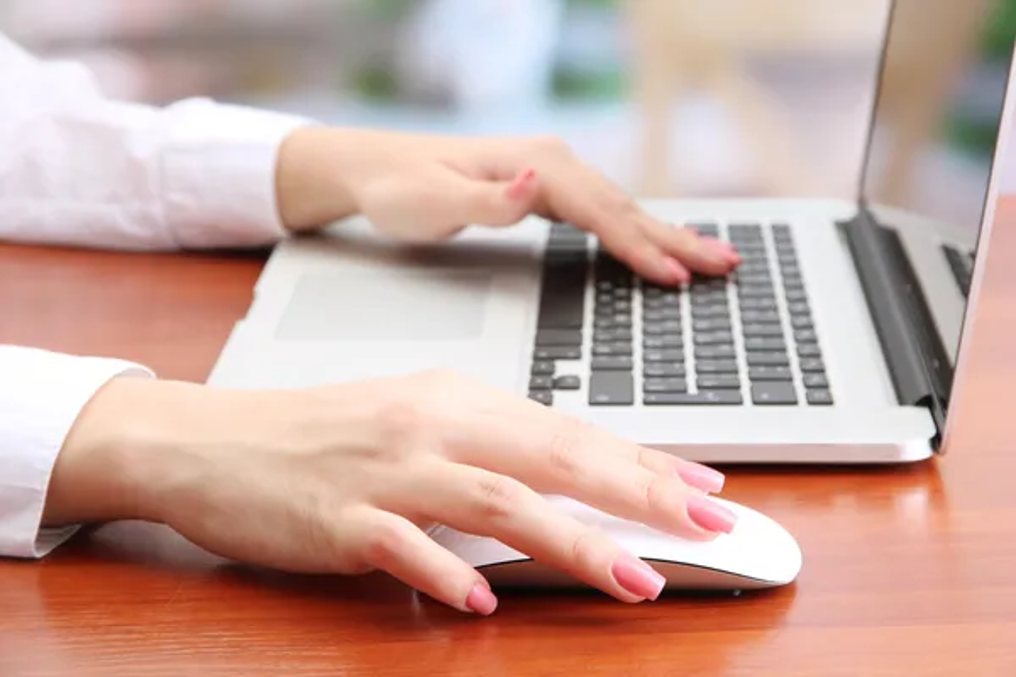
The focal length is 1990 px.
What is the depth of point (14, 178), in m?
0.853
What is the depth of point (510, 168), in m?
0.819
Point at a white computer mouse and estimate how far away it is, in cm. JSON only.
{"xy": [664, 550], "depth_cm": 58.4}
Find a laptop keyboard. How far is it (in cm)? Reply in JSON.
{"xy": [679, 329], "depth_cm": 73.5}
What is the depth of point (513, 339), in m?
0.737
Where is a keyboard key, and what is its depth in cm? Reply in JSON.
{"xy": [693, 398], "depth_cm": 67.7}
